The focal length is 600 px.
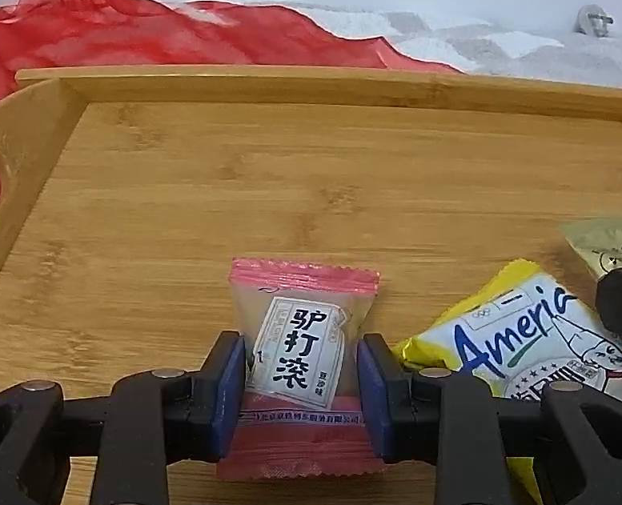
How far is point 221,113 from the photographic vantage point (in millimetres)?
293

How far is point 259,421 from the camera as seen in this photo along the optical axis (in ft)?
0.462

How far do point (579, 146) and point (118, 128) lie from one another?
236mm

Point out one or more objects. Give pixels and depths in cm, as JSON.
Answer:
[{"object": "yellow bag", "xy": [516, 338], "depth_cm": 17.3}, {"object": "pink packet", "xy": [300, 353], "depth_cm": 14.9}]

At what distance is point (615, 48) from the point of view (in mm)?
457

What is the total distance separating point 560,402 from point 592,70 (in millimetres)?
393

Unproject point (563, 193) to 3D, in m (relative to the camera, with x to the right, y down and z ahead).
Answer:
(0.116, -0.026, 0.257)

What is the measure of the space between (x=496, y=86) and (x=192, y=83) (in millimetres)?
160

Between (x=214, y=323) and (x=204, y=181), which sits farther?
(x=204, y=181)

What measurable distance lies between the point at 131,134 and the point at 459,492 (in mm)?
250

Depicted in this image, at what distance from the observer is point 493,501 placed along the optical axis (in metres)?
0.066

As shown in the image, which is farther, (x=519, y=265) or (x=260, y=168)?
(x=260, y=168)

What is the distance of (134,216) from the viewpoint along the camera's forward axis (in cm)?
23.6

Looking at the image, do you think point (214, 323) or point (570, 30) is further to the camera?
point (570, 30)

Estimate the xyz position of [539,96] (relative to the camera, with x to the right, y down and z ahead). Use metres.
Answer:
(0.125, -0.083, 0.301)

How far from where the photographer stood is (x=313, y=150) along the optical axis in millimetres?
272

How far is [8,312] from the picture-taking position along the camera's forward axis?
0.643 feet

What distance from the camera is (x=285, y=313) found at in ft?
0.514
